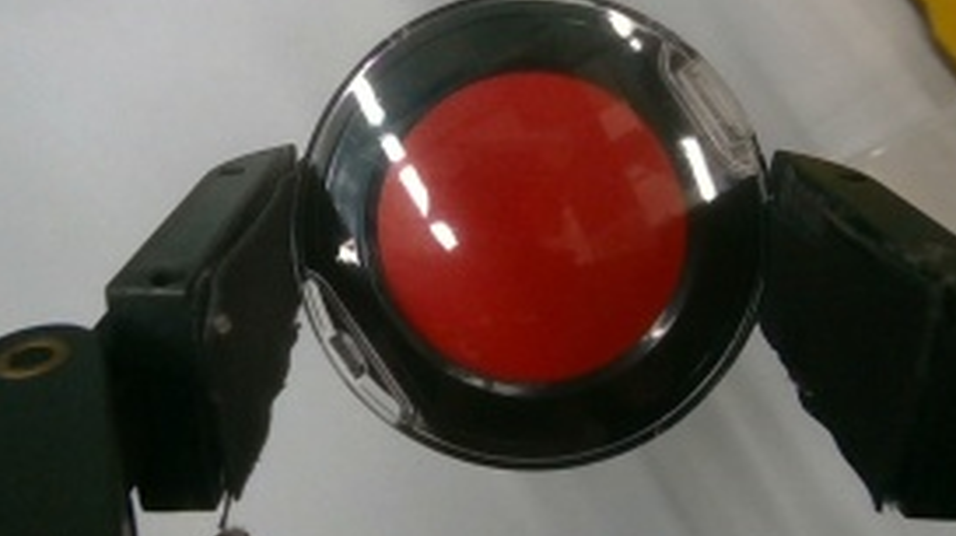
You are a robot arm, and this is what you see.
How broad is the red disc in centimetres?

3.3 centimeters

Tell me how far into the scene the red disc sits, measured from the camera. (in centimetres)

8.2 centimeters

